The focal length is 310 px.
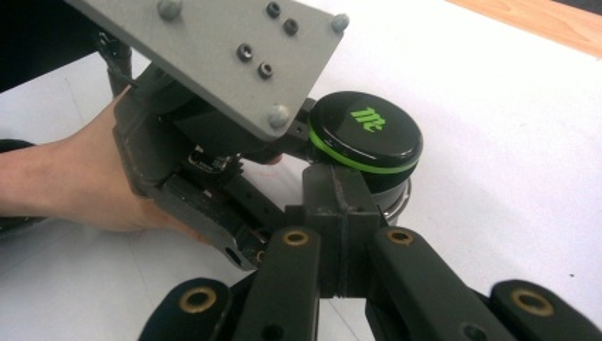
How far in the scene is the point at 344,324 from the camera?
0.568 feet

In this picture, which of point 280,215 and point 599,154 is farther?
point 599,154

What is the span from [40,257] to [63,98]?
0.624 ft

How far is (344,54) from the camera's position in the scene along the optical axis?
12.12 inches

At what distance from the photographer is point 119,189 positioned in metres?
0.144

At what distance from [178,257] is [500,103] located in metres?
0.270

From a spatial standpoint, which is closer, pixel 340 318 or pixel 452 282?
pixel 452 282

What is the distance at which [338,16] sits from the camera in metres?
0.089

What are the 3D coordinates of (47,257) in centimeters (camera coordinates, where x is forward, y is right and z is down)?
(22.7, -18.7, 6.4)

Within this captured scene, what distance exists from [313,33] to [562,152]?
22.2 cm

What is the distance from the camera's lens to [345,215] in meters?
0.090

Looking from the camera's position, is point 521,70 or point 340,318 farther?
point 521,70

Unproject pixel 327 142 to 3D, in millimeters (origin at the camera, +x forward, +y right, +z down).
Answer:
(120, 11, -11)

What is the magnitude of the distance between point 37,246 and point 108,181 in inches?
5.97

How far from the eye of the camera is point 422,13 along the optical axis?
324mm

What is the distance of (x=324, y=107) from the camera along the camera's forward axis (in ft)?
0.425

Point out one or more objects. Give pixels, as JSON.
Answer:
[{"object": "black lid", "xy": [365, 131]}]

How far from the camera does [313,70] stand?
7.9 centimetres
